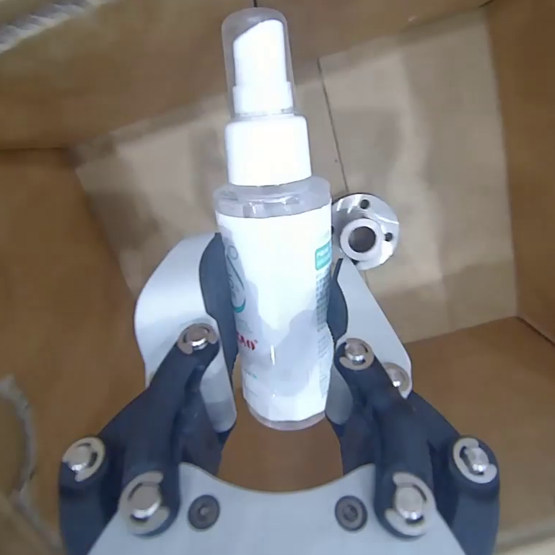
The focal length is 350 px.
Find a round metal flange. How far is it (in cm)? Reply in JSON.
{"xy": [365, 224], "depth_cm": 22.7}
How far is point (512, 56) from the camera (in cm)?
19.5
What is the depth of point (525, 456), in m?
0.172
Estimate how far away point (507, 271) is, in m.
0.263
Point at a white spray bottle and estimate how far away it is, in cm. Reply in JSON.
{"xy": [272, 208], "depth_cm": 10.1}
